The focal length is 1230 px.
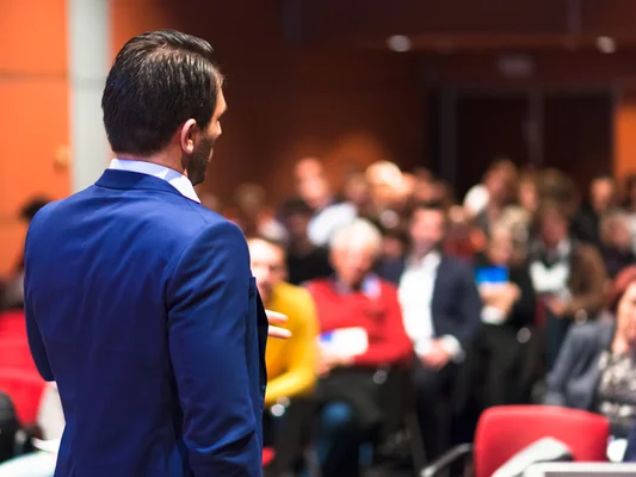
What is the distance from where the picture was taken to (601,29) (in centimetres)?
1149

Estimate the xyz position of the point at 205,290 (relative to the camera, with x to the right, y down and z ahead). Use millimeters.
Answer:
(-153, 71, 1678)

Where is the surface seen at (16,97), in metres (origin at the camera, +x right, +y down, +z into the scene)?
(-2.14, -1.00, 8.74)

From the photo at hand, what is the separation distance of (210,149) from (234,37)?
10049 millimetres

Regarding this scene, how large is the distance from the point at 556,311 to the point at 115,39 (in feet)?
12.4

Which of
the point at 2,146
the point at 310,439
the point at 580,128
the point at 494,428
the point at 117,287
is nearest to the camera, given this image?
the point at 117,287

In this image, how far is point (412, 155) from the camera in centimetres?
1662

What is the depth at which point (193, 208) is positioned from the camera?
1.78 metres

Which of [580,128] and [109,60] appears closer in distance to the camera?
[109,60]

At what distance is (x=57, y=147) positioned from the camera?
354 inches

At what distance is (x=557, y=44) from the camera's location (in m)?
15.1

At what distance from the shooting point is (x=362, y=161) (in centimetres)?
1506

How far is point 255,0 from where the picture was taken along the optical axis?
12.2 metres

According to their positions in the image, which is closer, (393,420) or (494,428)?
(494,428)

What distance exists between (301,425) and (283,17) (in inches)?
307

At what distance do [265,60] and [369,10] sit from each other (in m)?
1.17

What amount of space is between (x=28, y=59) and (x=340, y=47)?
4.76 metres

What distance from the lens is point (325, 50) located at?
1401 cm

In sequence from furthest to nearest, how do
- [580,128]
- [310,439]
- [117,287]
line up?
1. [580,128]
2. [310,439]
3. [117,287]

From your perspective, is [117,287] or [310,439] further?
[310,439]

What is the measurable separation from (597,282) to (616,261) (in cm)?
135

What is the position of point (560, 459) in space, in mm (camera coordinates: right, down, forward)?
(698, 638, 3560)

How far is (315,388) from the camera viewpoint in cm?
605
